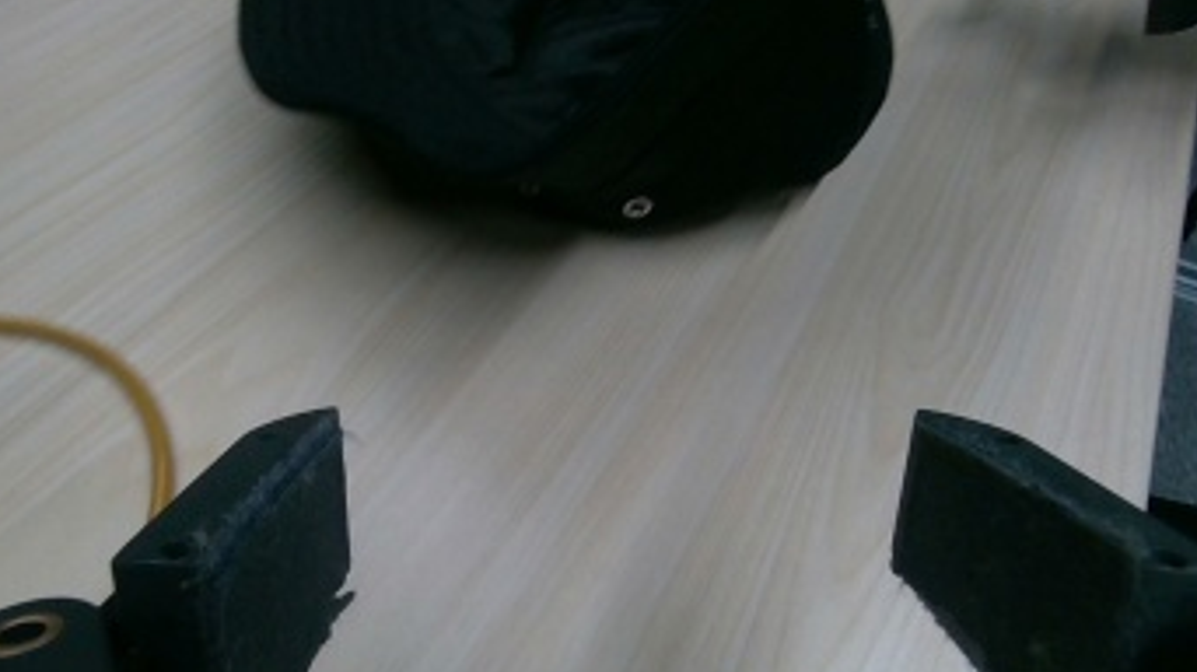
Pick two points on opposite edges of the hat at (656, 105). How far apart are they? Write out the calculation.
True span ≈ 19.4 cm
Opposite edges: (288, 105), (876, 105)
Span in pixels = 876 - 288 = 588 px
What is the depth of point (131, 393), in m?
0.229
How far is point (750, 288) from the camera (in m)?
0.260
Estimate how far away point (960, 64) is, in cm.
34.6
